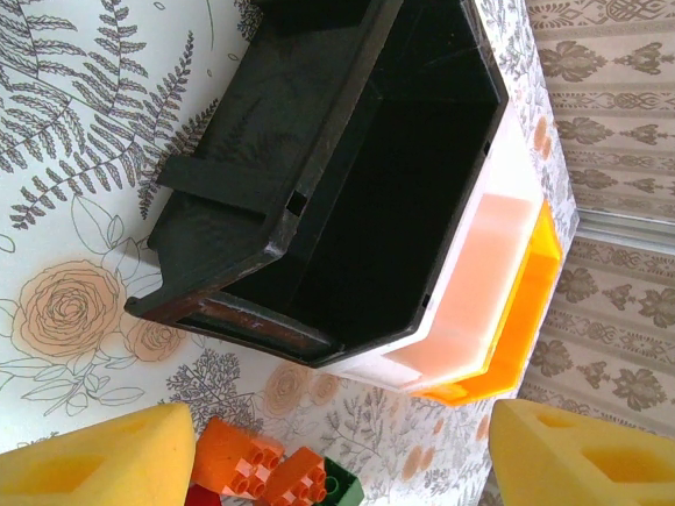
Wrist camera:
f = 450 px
[request] Point to any containers.
[reply] column 341, row 173
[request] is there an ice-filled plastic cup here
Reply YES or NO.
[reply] NO.
[request] If I'm looking through this camera, how far away is the point at column 90, row 134? Tell me briefly.
[reply] 16.4 cm from the camera.
[request] which of the point at column 552, row 492 and the black bin located at column 249, row 150 does the camera see from farther away
Answer in a sentence.
[reply] The black bin located at column 249, row 150 sits farther back.
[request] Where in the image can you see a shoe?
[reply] No shoe in view, so I can't say.
